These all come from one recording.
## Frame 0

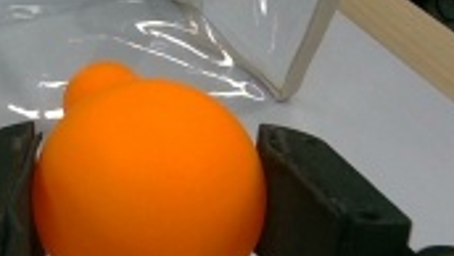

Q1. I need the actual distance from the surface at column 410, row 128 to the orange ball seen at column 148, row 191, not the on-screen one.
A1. 297 mm or so.

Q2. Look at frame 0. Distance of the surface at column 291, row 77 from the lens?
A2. It's 325 mm away.

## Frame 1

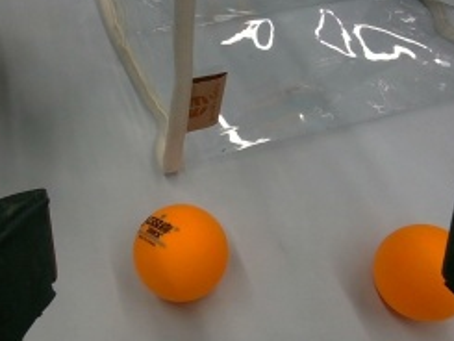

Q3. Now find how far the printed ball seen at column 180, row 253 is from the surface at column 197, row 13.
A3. My estimate is 206 mm.

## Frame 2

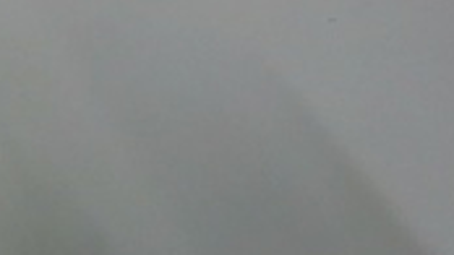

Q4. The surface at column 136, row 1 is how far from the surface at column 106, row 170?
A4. About 71 mm.

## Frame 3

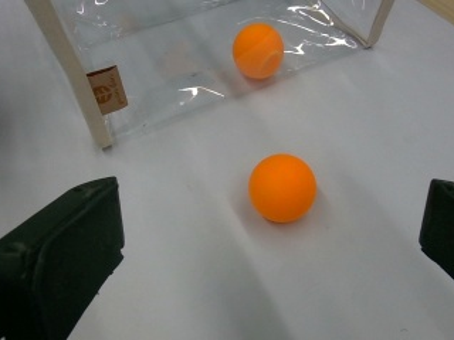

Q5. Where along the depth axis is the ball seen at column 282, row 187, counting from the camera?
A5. It's 166 mm away.

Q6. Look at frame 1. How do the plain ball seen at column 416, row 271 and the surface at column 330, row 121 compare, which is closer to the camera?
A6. the plain ball seen at column 416, row 271

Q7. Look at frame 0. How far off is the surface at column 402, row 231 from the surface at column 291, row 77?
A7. It comes to 256 mm.

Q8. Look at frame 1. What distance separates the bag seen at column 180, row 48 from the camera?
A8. I'd estimate 146 mm.

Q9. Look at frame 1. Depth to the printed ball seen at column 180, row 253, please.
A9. It's about 151 mm away.

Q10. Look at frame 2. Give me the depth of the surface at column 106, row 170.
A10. Its depth is about 182 mm.

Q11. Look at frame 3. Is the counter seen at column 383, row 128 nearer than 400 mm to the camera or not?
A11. Yep

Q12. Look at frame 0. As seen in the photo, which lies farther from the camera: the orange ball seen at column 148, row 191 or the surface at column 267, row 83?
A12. Looks like the surface at column 267, row 83.

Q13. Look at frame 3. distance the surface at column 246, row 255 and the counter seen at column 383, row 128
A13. That's roughly 142 mm.

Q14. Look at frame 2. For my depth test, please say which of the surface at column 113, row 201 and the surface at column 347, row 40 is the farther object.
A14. The surface at column 347, row 40 is the farther one.

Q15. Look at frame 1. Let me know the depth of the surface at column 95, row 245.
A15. Its depth is about 189 mm.

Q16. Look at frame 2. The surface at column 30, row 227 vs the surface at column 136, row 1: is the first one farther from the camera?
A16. Nope

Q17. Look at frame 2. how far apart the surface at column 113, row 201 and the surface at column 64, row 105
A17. ~37 mm

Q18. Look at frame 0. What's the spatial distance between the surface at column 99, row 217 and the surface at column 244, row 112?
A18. About 252 mm.

